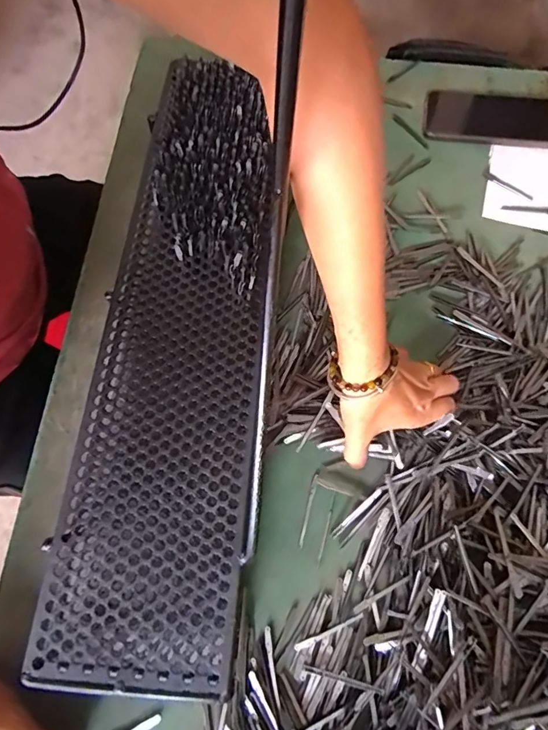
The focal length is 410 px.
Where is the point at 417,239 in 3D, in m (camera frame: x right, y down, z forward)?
(0.170, -0.149, 0.491)

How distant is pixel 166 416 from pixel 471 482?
28.6 cm

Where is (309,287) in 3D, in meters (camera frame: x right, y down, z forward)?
(0.039, -0.087, 0.459)

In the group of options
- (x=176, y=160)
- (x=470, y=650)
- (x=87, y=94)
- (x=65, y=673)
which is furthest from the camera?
(x=87, y=94)

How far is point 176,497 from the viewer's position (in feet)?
1.073

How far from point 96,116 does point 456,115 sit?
1.239 metres

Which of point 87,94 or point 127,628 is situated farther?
point 87,94

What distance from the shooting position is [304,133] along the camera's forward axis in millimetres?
236

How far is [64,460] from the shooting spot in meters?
0.399

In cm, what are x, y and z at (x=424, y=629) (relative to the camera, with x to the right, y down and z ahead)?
(12.1, 21.4, 33.2)

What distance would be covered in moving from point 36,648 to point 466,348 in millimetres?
458

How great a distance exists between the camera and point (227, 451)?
33.7cm

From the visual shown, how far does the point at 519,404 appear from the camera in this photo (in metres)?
0.410

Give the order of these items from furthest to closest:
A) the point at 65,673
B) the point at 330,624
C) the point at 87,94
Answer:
the point at 87,94 → the point at 330,624 → the point at 65,673

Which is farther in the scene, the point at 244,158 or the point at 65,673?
the point at 244,158

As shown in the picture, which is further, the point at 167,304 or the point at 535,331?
the point at 535,331

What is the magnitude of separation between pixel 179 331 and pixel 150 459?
0.115m

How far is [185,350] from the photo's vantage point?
365mm

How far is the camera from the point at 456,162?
0.530 metres

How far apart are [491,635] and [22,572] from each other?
39.2 centimetres

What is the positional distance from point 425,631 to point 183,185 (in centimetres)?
44.8

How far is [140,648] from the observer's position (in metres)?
0.293

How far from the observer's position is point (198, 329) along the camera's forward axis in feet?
1.225
